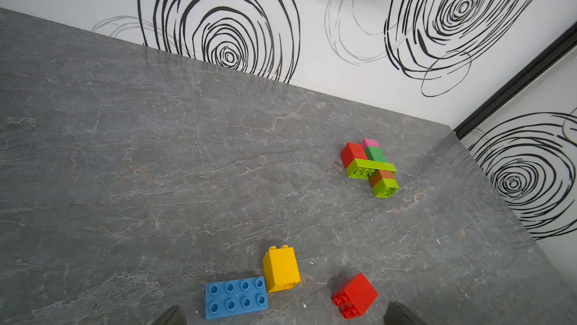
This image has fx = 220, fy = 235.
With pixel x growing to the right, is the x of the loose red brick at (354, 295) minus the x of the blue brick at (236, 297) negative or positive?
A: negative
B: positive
B: positive
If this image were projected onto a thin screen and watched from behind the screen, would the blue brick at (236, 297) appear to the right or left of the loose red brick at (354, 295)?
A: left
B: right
B: right
